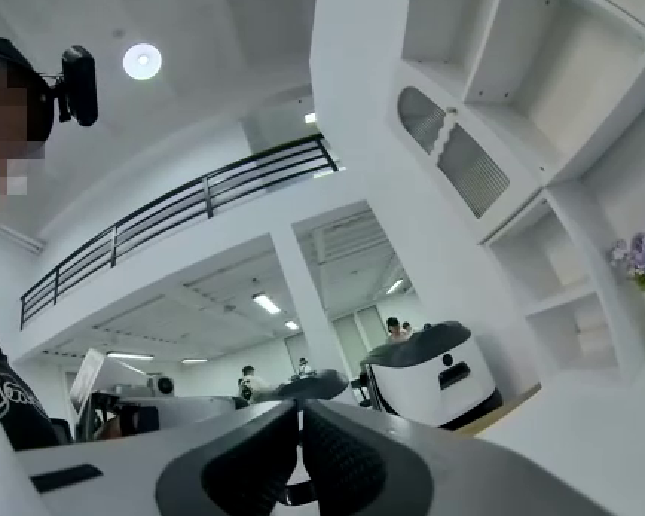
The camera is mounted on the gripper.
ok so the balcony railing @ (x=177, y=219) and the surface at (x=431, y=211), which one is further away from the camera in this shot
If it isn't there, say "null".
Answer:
balcony railing @ (x=177, y=219)
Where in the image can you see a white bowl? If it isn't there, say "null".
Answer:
null
